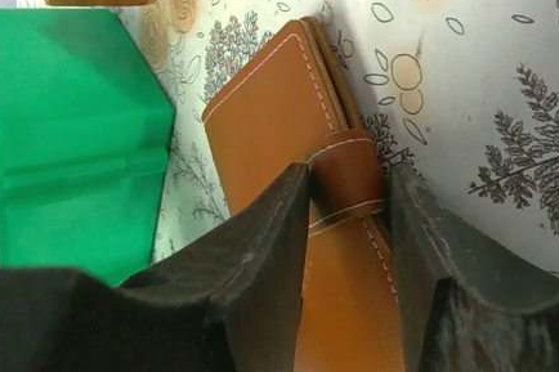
Please report the distance between the fingertips and the wallet at column 280, row 116. Give it in m. Answer: 0.030
